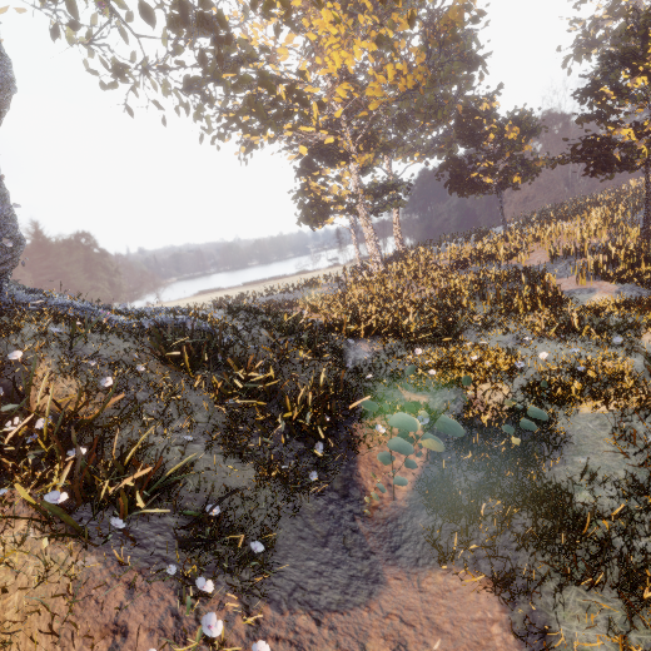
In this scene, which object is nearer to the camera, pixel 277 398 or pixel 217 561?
pixel 217 561

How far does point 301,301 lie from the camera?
3292cm

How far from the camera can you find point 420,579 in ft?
21.8

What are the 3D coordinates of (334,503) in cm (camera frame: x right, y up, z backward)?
(20, -362, -820)

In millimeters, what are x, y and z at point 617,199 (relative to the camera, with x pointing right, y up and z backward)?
(27742, 11947, -37233)

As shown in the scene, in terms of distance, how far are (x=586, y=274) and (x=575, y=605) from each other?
19457 mm

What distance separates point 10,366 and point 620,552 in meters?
11.5

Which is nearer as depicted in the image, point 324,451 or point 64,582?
point 64,582

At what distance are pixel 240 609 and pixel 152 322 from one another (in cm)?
768

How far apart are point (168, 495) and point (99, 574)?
5.65 feet

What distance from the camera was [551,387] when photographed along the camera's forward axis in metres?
10.0

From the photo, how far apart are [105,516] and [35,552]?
0.80 metres

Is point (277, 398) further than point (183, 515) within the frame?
Yes

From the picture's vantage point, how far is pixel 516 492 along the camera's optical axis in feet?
25.6

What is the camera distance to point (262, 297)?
39.6m

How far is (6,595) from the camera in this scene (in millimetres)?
4723

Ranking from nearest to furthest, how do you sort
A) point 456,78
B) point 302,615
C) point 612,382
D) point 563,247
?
point 302,615
point 612,382
point 563,247
point 456,78

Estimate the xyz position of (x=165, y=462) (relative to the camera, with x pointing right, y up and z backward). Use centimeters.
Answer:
(-259, -222, -661)

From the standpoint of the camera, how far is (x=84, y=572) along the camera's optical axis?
5.05m

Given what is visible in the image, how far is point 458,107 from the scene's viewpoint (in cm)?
3600

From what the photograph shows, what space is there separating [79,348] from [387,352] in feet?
30.8

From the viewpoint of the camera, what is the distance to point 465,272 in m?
26.6

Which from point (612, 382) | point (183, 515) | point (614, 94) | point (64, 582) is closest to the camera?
point (64, 582)
